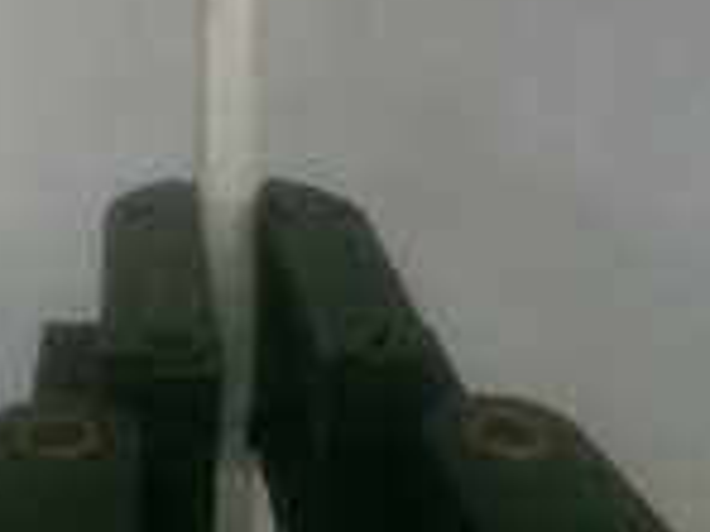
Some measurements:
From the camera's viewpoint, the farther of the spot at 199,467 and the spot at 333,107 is the spot at 333,107.
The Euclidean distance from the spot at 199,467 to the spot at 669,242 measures 9.8 centimeters.
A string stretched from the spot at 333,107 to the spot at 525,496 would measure 8.8 centimeters.
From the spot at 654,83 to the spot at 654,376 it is 4.0 centimeters.
